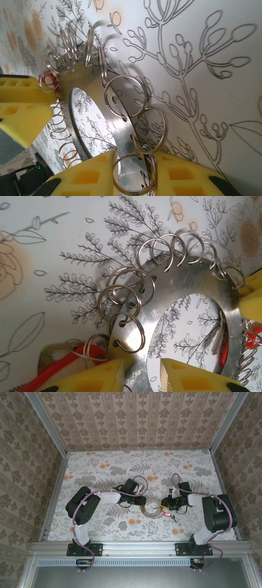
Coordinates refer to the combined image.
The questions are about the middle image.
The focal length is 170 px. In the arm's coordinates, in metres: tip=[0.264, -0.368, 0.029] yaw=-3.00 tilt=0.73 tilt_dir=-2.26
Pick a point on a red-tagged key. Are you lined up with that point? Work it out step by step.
Red-tagged key: at (61, 367)
Where the gripper would land, going straight down: (130, 359)
Error right in the picture ≈ -0.038 m
Error up in the picture ≈ 0.003 m
Picture right, in the arm's axes = (cos(yaw), sin(yaw)) = (cos(-3.00), sin(-3.00)) = (-0.990, -0.141)
Picture up, in the arm's axes = (-sin(yaw), cos(yaw)) = (0.141, -0.990)
Move = error right × picture right + error up × picture up = -0.038 × (-0.990, -0.141) + 0.003 × (0.141, -0.990) = (0.038, 0.002) m
Goal = tip + move = (0.264, -0.368) + (0.038, 0.002) = (0.302, -0.366) m
Length of the move = √(0.038² + 0.002²) = 0.038 m
Lined up (within 0.02 m)? 0.038 ≥ 0.02, so no
